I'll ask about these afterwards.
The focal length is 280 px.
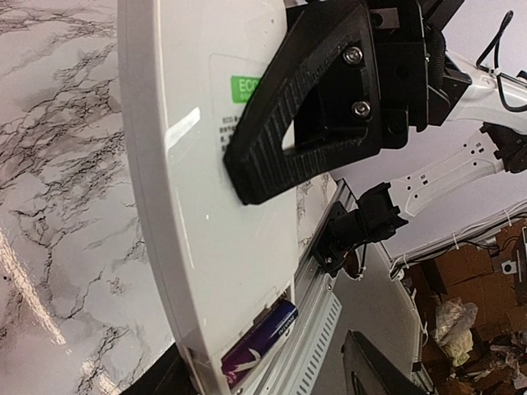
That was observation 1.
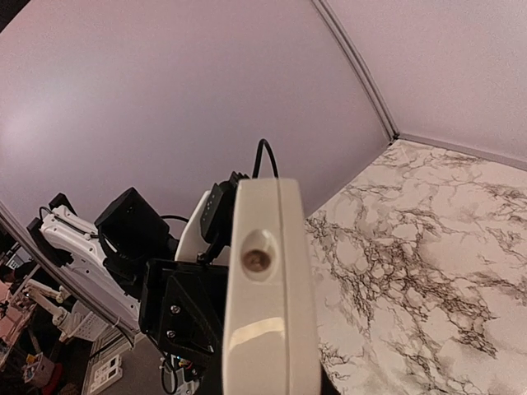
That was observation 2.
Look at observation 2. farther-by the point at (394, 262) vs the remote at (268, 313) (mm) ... 393
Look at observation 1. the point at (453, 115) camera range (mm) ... 207
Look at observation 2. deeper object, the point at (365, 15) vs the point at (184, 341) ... point at (365, 15)
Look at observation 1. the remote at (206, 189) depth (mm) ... 58
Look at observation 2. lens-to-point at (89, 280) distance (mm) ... 692
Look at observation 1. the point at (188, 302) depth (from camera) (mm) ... 60
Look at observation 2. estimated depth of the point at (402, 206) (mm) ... 538
